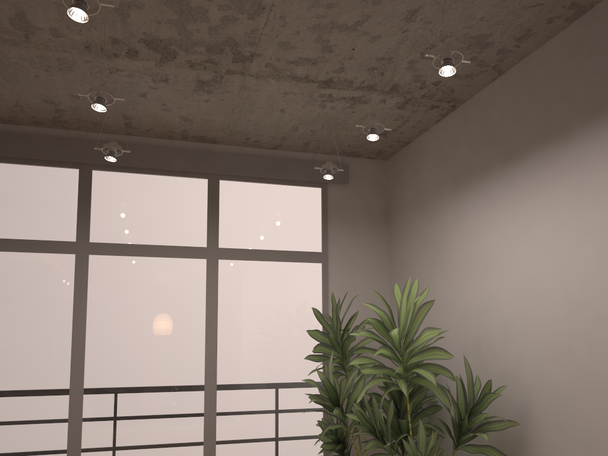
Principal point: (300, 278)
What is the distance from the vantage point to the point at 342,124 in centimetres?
411

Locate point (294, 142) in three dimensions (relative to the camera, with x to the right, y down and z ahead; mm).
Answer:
(-45, -1170, 4487)

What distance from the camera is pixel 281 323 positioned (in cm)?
451

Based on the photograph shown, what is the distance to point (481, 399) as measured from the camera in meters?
2.91

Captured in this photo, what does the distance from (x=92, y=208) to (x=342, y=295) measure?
221 centimetres

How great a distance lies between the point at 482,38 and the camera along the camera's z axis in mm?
2917

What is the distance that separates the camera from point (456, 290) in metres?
3.77

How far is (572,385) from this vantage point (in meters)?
2.71

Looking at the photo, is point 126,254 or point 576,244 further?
point 126,254

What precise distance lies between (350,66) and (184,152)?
176cm

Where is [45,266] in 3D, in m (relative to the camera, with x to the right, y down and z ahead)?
(-1.97, -0.10, 4.05)

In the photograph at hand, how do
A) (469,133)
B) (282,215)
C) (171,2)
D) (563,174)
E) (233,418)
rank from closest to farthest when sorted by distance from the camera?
(171,2), (563,174), (469,133), (233,418), (282,215)

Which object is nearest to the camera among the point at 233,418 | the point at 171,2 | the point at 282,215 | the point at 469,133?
the point at 171,2

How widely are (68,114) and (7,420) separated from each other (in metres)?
2.31

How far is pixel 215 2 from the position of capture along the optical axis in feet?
8.53

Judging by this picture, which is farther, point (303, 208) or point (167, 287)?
point (303, 208)

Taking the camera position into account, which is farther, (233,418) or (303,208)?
(303,208)

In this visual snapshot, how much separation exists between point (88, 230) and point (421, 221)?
268cm

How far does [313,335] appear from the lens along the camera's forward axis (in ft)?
13.3

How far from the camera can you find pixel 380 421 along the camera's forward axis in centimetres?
312

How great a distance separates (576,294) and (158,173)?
323 centimetres

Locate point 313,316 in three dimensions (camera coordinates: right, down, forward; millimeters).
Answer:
(114, 332, 4600)

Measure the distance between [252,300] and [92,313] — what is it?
1.28 m
